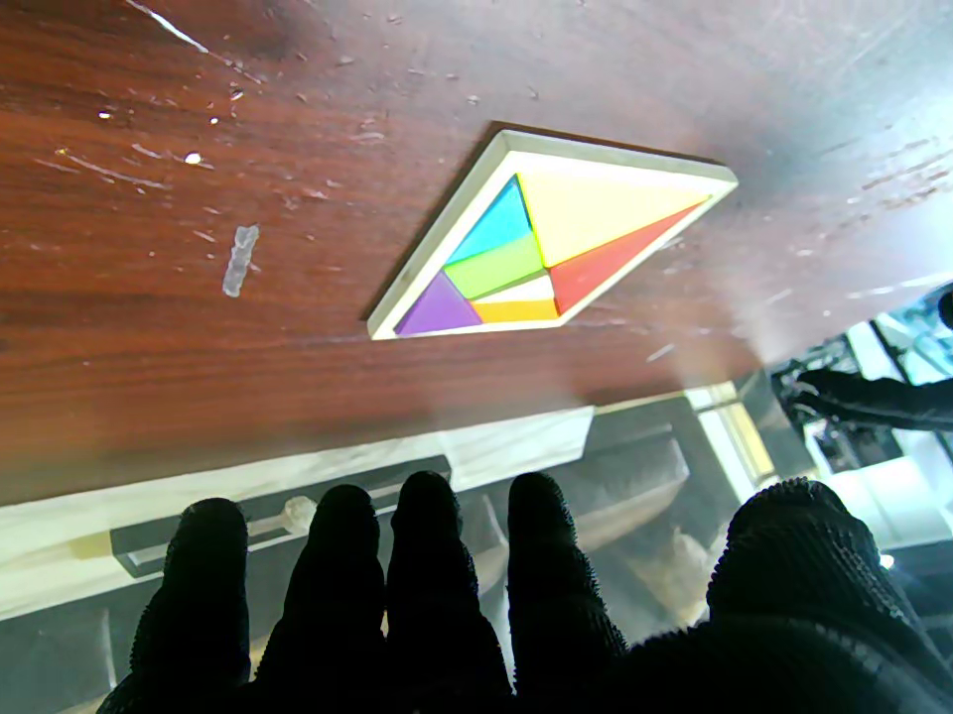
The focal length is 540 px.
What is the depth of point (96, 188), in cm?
18.5
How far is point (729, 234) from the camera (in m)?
0.38
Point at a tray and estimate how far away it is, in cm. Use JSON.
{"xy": [444, 243], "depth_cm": 26.8}
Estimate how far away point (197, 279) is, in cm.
25.1
